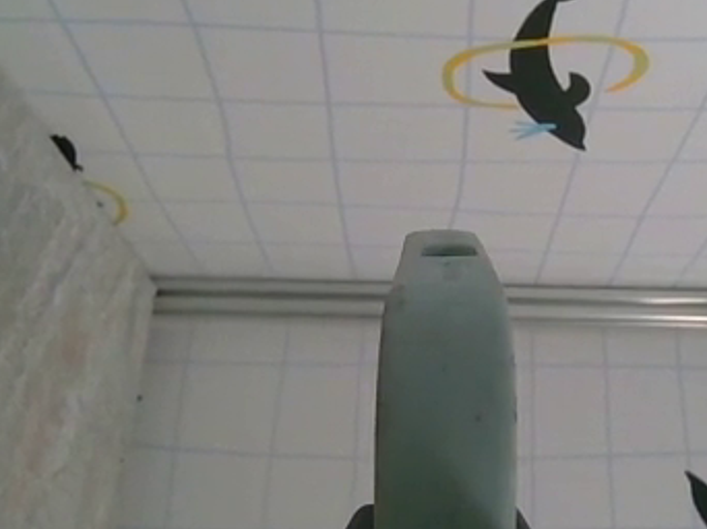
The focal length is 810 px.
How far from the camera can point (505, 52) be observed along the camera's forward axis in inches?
19.45

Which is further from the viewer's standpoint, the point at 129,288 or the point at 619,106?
the point at 129,288

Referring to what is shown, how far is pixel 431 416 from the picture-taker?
0.226 feet

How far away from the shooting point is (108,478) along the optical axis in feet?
2.226

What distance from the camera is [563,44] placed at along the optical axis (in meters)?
0.484

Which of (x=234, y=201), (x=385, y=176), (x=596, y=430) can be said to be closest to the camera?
(x=385, y=176)

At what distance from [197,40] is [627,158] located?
0.316 metres

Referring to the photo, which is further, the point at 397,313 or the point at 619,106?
the point at 619,106

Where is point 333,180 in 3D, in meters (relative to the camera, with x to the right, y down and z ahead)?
(-0.014, -0.066, 0.647)

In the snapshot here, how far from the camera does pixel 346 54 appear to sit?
50.7 centimetres

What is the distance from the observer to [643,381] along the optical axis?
2.580 ft

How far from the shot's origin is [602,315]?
0.793 metres

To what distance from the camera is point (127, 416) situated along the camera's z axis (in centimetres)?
71.7

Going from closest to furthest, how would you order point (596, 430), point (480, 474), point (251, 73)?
point (480, 474)
point (251, 73)
point (596, 430)

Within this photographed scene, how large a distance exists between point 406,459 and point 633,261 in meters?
0.728

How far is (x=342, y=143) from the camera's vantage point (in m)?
0.600

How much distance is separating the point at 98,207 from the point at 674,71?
1.428 ft

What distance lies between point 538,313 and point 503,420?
29.53 inches

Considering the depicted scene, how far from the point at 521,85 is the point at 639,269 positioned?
316mm

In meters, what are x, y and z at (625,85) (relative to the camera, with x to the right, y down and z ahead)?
(0.177, -0.116, 0.515)

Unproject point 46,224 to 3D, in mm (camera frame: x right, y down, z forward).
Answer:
(-205, -27, 562)

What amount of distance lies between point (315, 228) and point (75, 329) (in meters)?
0.218

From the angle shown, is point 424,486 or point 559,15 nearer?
point 424,486
